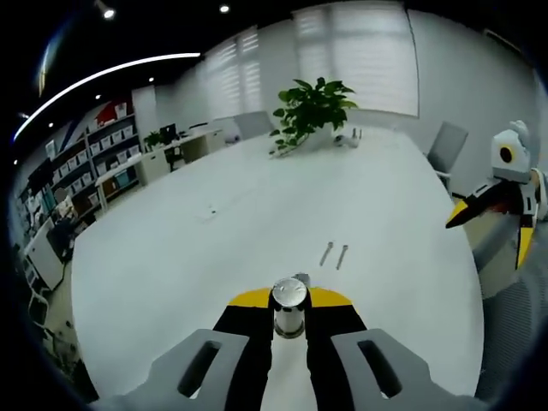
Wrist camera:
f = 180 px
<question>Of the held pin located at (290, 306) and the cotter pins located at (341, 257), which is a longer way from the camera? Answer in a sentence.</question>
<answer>Between the held pin located at (290, 306) and the cotter pins located at (341, 257), the greater distance from the camera belongs to the cotter pins.</answer>
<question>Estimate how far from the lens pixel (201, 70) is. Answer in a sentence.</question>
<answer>Relative to the camera, pixel (201, 70) sits at a depth of 295.8 cm.</answer>
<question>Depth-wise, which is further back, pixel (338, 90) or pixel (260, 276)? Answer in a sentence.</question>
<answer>Measured from the camera, the farther of pixel (338, 90) and pixel (260, 276) is pixel (338, 90).</answer>
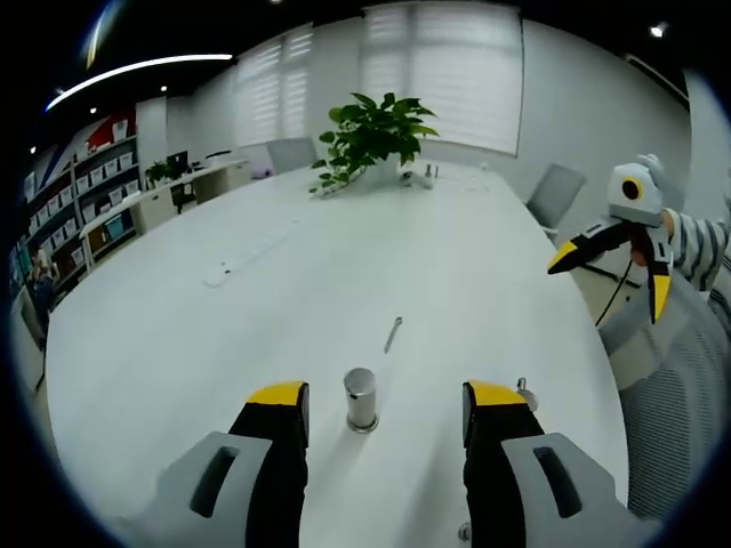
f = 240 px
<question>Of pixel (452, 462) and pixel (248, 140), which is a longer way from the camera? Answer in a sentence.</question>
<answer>Between pixel (452, 462) and pixel (248, 140), the greater distance from the camera belongs to pixel (248, 140).</answer>
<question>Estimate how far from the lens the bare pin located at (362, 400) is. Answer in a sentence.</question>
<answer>Relative to the camera, the bare pin located at (362, 400) sits at a depth of 13.5 cm.</answer>
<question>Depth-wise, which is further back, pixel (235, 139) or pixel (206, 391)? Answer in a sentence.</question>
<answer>Measured from the camera, the farther of pixel (235, 139) and pixel (206, 391) is pixel (235, 139).</answer>
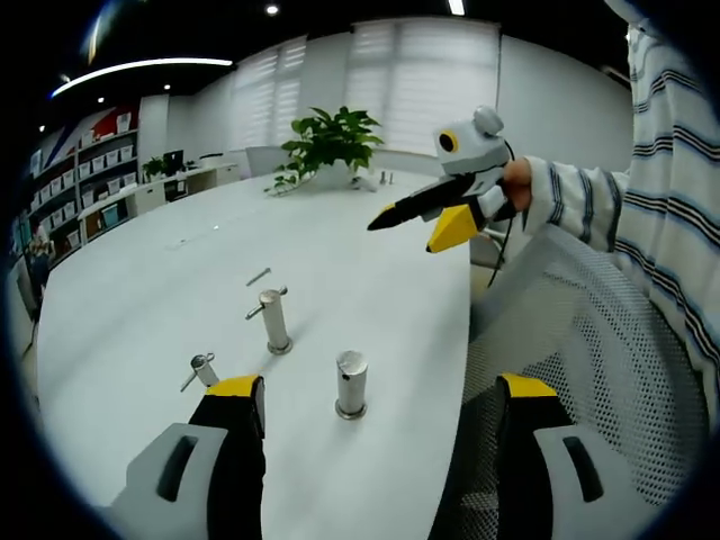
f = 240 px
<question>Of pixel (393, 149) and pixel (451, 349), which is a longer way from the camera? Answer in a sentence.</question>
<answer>Between pixel (393, 149) and pixel (451, 349), the greater distance from the camera belongs to pixel (393, 149).</answer>
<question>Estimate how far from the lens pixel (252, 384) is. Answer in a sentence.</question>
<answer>Relative to the camera, pixel (252, 384) sits at a depth of 8.9 cm.</answer>
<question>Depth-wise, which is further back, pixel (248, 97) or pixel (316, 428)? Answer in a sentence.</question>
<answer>Measured from the camera, the farther of pixel (248, 97) and pixel (316, 428) is pixel (248, 97).</answer>
